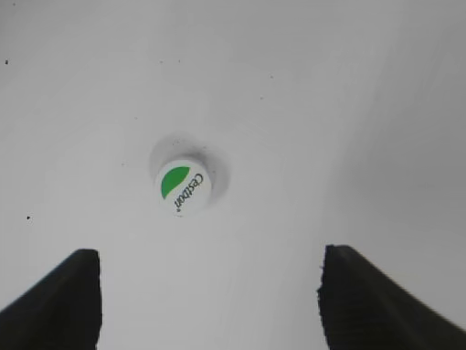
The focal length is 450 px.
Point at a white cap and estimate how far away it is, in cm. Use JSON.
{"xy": [183, 181], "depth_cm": 23.4}
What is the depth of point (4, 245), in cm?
24.9
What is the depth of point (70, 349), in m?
0.097
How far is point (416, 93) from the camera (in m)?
0.241
